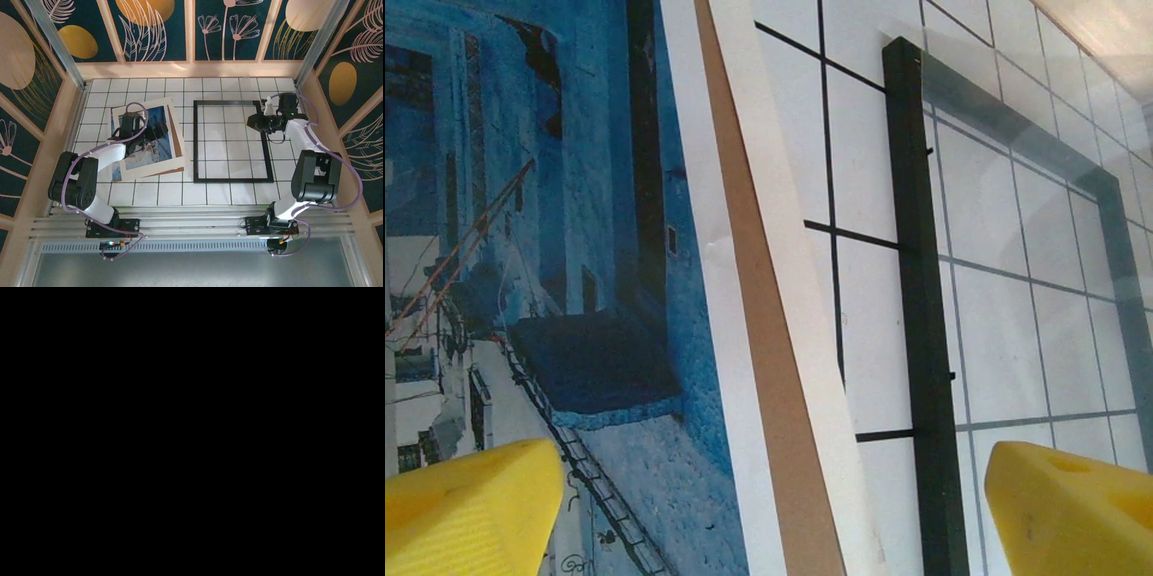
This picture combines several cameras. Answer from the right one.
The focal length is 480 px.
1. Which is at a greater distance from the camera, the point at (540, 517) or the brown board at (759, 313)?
brown board at (759, 313)
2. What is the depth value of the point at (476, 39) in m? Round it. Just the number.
0.15
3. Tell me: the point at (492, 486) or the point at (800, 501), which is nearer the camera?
point at (492, 486)
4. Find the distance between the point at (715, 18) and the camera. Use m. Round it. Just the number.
0.22
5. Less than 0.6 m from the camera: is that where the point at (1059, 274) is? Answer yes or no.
Yes
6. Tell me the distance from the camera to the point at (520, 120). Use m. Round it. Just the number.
0.16
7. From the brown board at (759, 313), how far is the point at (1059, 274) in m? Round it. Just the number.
0.30
